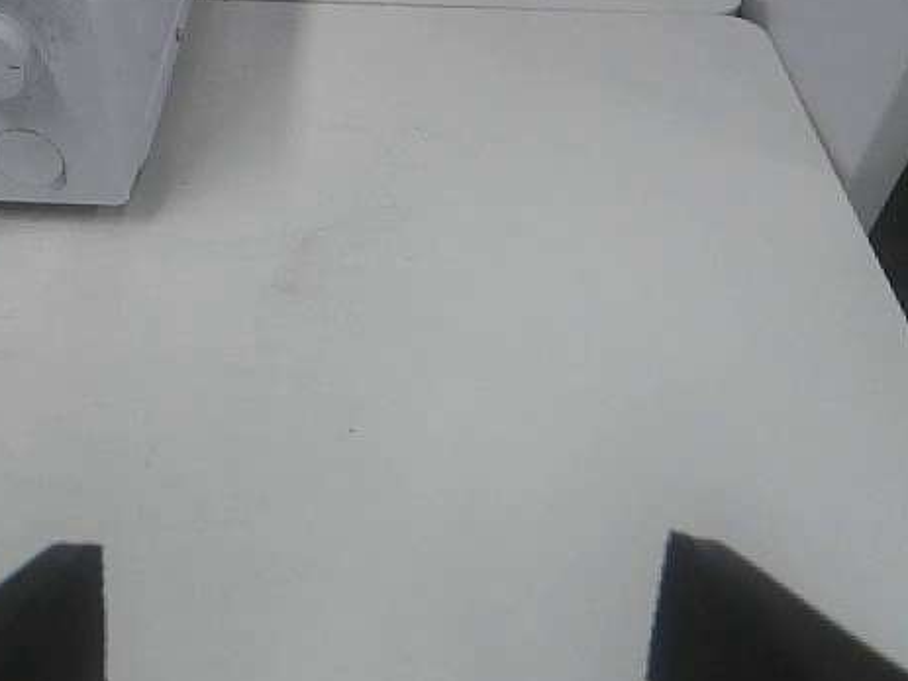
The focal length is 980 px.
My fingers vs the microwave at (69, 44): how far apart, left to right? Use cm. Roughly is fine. left: 13 centimetres
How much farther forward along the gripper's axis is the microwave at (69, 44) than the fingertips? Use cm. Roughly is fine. 37 centimetres
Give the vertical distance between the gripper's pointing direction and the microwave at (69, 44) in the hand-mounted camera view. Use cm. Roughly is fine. up: 4 centimetres
